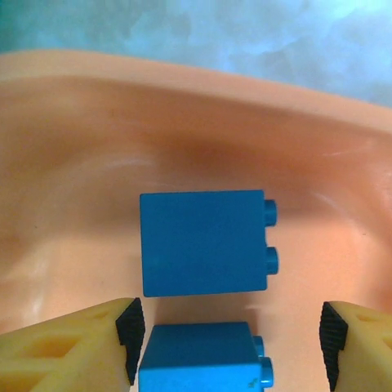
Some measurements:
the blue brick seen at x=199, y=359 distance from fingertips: 2 centimetres
